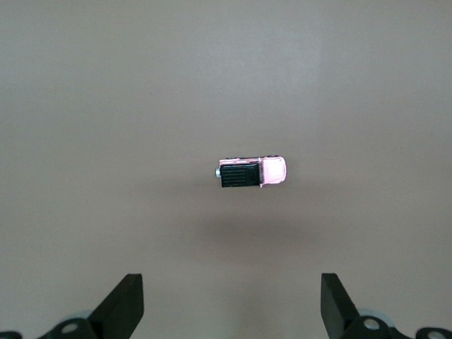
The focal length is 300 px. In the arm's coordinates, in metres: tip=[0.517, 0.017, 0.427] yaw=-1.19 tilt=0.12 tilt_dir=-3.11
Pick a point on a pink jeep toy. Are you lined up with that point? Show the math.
Pink jeep toy: at (260, 171)
Where the gripper would land: (255, 151)
Error right in the image ≈ 0.011 m
Error up in the image ≈ -0.030 m
Image right, in the arm's axes = (cos(yaw), sin(yaw)) = (cos(-1.19), sin(-1.19)) = (0.372, -0.928)
Image up, in the arm's axes = (-sin(yaw), cos(yaw)) = (0.928, 0.372)
Move = error right * image right + error up * image up = 0.011 * (0.372, -0.928) + (-0.030) * (0.928, 0.372) = (-0.024, -0.021) m
Target = tip + move = (0.517, 0.017) + (-0.024, -0.021) = (0.493, -0.004) m
Distance to move = sqrt((-0.024)^2 + (-0.021)^2) = 0.032 m
Lined up (within 0.02 m)? 0.032 >= 0.02, so no
